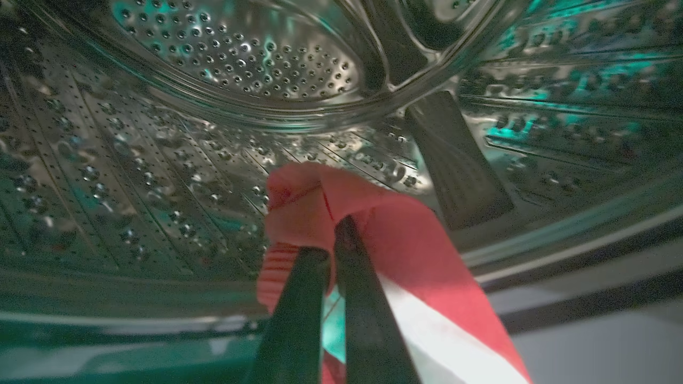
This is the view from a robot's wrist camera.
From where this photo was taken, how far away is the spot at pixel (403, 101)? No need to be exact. About 0.38 meters
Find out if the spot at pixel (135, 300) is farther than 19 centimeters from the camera No
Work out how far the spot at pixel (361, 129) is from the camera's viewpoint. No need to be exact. About 0.40 meters
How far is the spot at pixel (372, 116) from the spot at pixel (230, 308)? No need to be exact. About 0.32 meters
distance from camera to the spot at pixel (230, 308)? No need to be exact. About 0.16 meters
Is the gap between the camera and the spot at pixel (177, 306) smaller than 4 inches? No
